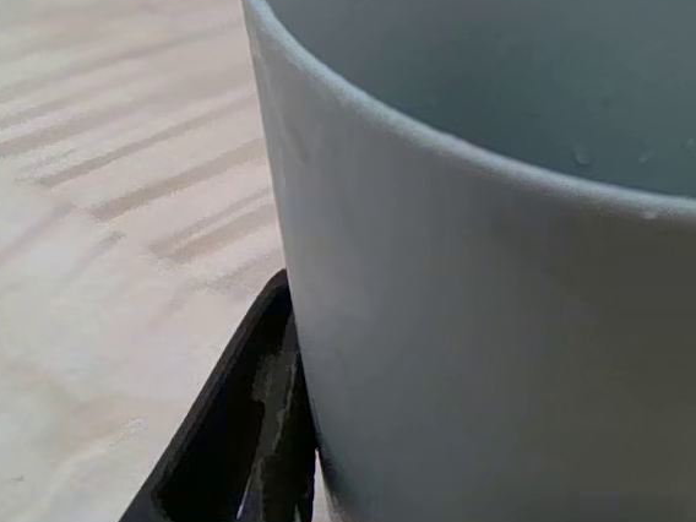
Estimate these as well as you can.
(1) What's the distance from my viewpoint to pixel 375,487 (mm)? Reply in plain English.
Solution: The distance between the lens and pixel 375,487 is 99 mm.
(2) Is pixel 45,215 located more distant from the camera compared to pixel 352,306?
Solution: Yes
(3) Camera distance of the cup at 609,353 (mm)? Reply in plain English.
Solution: In camera coordinates, the cup at 609,353 has a depth of 65 mm.
(4) From where this photo was taken, how far away is pixel 690,232 (mm)? Reply in plain English.
Solution: The estimated depth of pixel 690,232 from the camera is 55 mm.
